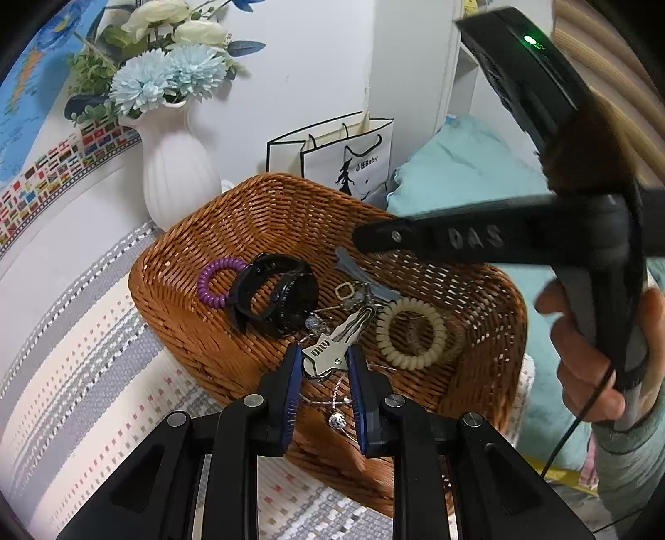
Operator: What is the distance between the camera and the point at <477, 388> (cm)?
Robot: 14.3
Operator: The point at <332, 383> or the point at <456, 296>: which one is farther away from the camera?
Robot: point at <456, 296>
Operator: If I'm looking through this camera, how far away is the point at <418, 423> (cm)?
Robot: 6.6
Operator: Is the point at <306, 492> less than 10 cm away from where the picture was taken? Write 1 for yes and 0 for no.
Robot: 0
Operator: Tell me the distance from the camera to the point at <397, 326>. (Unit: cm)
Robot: 19.6
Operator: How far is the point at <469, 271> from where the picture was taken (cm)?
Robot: 18.8
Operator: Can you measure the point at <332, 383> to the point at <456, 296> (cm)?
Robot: 12.6
